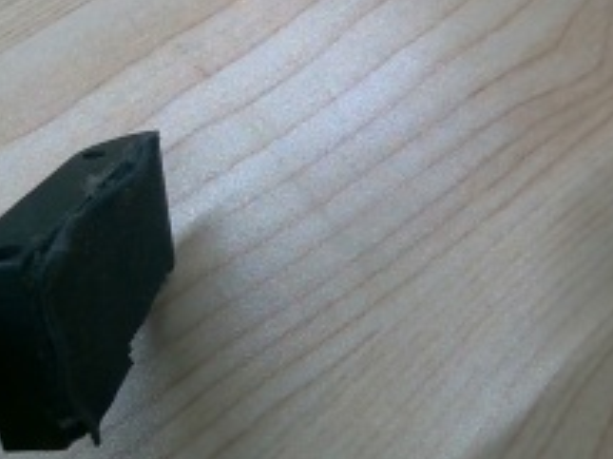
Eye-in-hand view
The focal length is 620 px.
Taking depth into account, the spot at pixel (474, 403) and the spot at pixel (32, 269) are 6.2 cm apart.
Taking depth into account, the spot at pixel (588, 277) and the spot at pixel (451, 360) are 2.6 cm apart.
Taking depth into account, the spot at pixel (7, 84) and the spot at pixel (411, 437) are 9.4 cm apart.
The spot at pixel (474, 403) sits 9.1 cm from the camera.
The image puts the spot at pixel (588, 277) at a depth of 9.6 cm.
